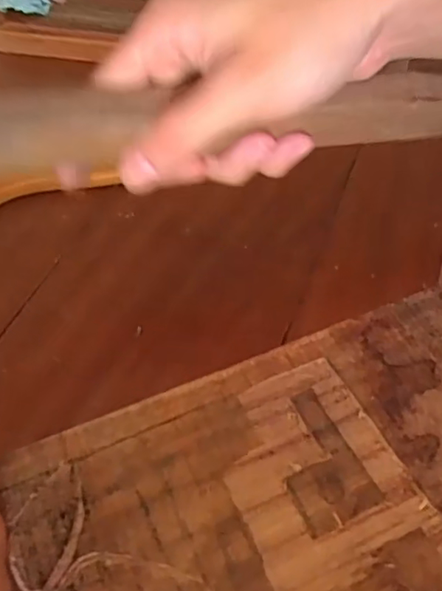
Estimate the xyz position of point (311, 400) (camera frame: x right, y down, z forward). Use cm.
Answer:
(3.5, 4.1, 22.4)

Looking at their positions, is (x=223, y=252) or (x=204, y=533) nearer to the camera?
(x=204, y=533)

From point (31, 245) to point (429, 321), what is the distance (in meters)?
0.222

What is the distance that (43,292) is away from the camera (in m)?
0.313

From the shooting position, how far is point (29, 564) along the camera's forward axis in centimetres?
18.6

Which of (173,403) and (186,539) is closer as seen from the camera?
(186,539)

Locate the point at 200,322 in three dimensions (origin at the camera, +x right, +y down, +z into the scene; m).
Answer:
(-0.011, 0.014, 0.294)

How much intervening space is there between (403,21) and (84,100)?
13.3 centimetres

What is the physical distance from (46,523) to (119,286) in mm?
144

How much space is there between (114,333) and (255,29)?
0.157 metres

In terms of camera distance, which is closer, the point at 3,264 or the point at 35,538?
the point at 35,538

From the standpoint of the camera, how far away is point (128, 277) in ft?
1.034

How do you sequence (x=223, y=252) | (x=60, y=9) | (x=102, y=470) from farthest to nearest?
(x=60, y=9)
(x=223, y=252)
(x=102, y=470)

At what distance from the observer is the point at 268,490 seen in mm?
203

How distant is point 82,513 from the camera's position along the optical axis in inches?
7.73

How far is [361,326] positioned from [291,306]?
68mm

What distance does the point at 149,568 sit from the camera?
0.185m

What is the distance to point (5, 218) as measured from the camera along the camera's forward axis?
34.3cm

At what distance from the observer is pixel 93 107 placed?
0.750 ft

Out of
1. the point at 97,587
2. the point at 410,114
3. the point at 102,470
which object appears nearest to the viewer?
the point at 97,587

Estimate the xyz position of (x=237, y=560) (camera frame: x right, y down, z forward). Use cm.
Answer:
(0.5, 8.5, 18.7)

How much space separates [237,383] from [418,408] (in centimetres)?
7.0

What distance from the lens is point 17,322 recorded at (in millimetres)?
300
